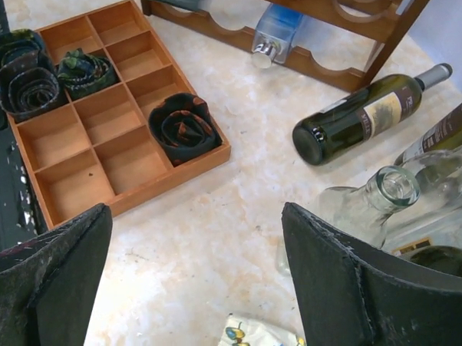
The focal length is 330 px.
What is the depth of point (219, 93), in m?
0.56
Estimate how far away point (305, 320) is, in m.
0.12
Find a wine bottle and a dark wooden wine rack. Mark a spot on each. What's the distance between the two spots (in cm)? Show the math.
Wine bottle: at (383, 103), depth: about 47.2 cm
Dark wooden wine rack: at (383, 27), depth: about 44.8 cm
Difference in the image plane: about 10.1 cm
Depth difference = 47.2 - 44.8 = 2.4 cm
Distance = sqrt(difference in the image plane^2 + depth difference^2) = sqrt(10.1^2 + 2.4^2) = 10.4 cm
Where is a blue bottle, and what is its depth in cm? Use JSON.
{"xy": [281, 21], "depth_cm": 51.5}
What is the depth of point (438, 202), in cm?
30.3
